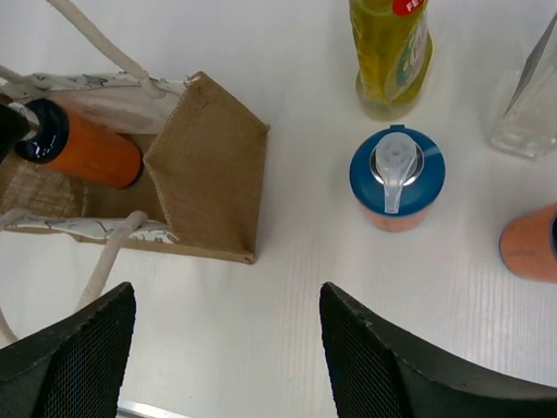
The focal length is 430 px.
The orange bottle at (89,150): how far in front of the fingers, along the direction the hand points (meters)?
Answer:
0.230 meters
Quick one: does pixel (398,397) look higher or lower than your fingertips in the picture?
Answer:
Lower
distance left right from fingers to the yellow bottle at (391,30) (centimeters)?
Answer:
Right by 9.9 centimeters
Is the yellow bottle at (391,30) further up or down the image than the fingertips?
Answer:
Up
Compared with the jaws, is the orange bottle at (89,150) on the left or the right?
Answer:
Left
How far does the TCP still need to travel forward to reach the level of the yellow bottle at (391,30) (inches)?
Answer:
7.1 inches
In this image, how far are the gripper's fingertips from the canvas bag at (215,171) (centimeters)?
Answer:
23.4 centimeters
